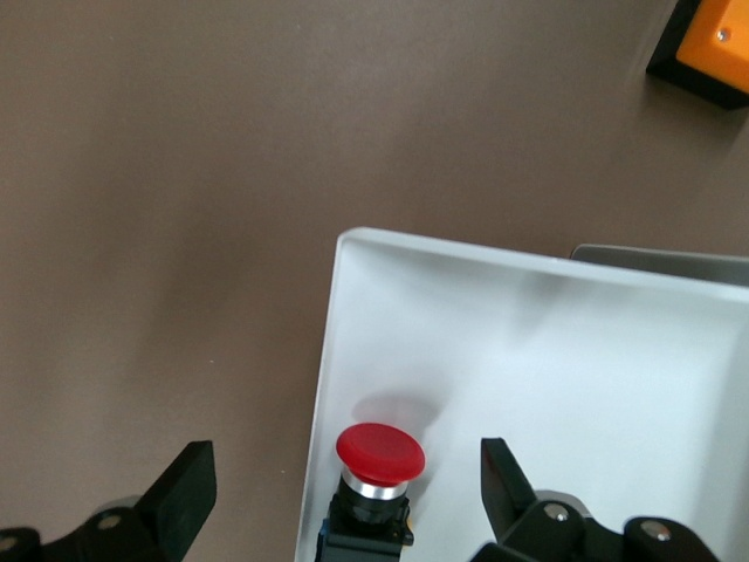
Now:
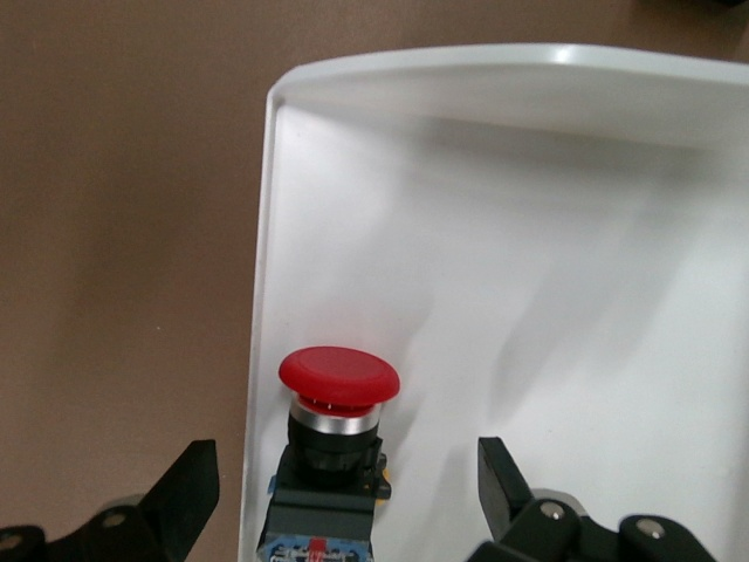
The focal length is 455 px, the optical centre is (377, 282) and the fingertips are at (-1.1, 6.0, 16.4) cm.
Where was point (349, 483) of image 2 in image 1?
[383, 531]
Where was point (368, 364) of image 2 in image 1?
[402, 447]
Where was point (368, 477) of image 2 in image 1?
[396, 526]
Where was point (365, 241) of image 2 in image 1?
[404, 346]
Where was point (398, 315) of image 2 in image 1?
[425, 402]
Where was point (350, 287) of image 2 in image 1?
[391, 379]
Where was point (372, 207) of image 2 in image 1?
[411, 320]
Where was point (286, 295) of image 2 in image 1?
[342, 384]
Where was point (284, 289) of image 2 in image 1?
[342, 380]
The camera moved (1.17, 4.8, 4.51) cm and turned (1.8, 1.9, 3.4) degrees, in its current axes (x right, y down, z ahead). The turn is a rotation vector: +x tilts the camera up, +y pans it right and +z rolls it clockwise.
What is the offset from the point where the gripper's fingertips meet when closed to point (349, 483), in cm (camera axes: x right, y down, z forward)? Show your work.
Same point in image 1: (383, 531)
Lens distortion: small
Without the rotation = (383, 531) rotated by (-1.8, -1.9, -3.4) degrees = (383, 549)
Disparity in y = 549 - 483 = 66 px
Pixels from centre = 549 - 282 = 267 px
Depth = (focal length · move down - pixels from centre · move ahead) / disparity = (455 · 4.8 - 267 · 4.51) / 66 = (2184 - 1204.17) / 66 = 979.83 / 66 = 14.8 cm
Right of the camera = (x - centre x) · depth / focal length = (349 - 377) · 14.8 / 455 = -0.9 cm
Down from the camera = (y - centre y) · depth / focal length = (483 - 282) · 14.8 / 455 = 6.5 cm
Offset = (right, down, depth) - fingertips = (-0.9, 6.5, 14.8) - (-1.1, 6.0, 16.4) = (0.2, 0.5, -1.6) cm
Would the fingertips close on that exact spot? yes
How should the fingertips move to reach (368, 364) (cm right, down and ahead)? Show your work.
Same point in image 1: (402, 447)
Lens distortion: small
Without the rotation = (402, 447) rotated by (-1.8, -1.9, -3.4) degrees = (397, 462)
Disparity in y = 462 - 364 = 98 px
Pixels from centre = 462 - 282 = 180 px
Depth = (focal length · move down - pixels from centre · move ahead) / disparity = (455 · 4.8 - 180 · 4.51) / 98 = (2184 - 811.8) / 98 = 1372.2 / 98 = 14.0 cm
Right of the camera = (x - centre x) · depth / focal length = (368 - 377) · 14.0 / 455 = -0.3 cm
Down from the camera = (y - centre y) · depth / focal length = (364 - 282) · 14.0 / 455 = 2.5 cm
Offset = (right, down, depth) - fingertips = (-0.3, 2.5, 14.0) - (-1.1, 6.0, 16.4) = (0.8, -3.5, -2.4) cm
Would the fingertips close on that exact spot? no
